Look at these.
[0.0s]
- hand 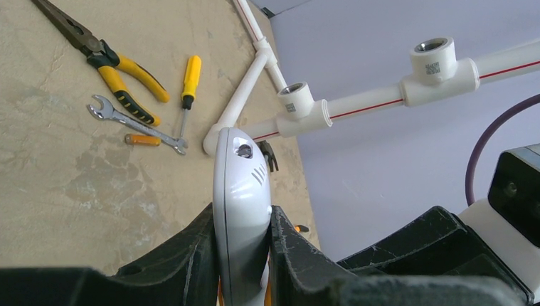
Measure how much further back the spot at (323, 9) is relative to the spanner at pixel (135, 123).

53.0 centimeters

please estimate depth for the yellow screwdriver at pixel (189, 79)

43.1 centimeters

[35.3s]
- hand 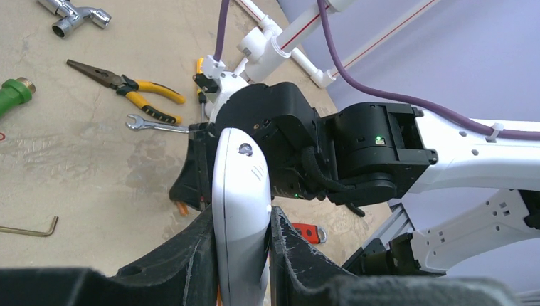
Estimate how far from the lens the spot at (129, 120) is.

41.6 centimeters

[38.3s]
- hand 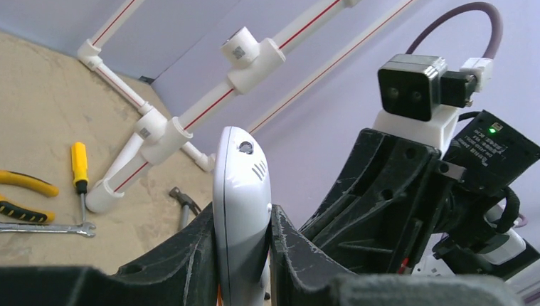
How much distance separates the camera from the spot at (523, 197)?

71.3 centimeters

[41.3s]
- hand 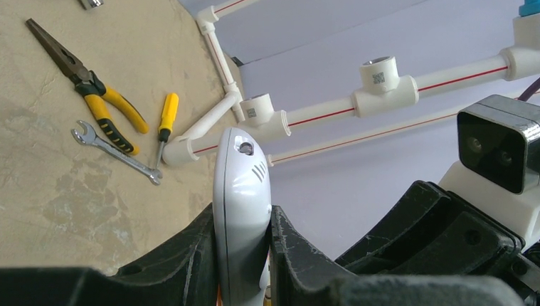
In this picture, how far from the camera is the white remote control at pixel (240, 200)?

9.7 centimeters

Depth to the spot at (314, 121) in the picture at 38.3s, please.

83.5 centimeters

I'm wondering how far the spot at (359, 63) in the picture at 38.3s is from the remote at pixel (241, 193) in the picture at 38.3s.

79.0 centimeters

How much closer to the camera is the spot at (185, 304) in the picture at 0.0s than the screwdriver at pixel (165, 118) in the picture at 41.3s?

37.9 centimeters

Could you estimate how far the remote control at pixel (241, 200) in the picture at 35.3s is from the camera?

9.8 centimeters

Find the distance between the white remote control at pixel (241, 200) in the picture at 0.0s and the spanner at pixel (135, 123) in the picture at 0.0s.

27.7 centimeters

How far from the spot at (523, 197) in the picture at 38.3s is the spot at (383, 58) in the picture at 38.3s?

46.3 centimeters

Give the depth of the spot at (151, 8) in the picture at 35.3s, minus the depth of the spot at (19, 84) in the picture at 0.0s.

30.4 centimeters

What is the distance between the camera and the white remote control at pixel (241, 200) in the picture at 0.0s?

9.7 centimeters

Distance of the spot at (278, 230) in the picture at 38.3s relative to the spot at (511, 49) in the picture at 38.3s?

88.7 centimeters

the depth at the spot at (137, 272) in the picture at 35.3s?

6.7 centimeters

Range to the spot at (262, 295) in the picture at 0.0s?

12.6 centimeters

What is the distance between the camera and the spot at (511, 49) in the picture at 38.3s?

73.2 centimeters

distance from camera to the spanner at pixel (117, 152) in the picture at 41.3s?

34.3 centimeters

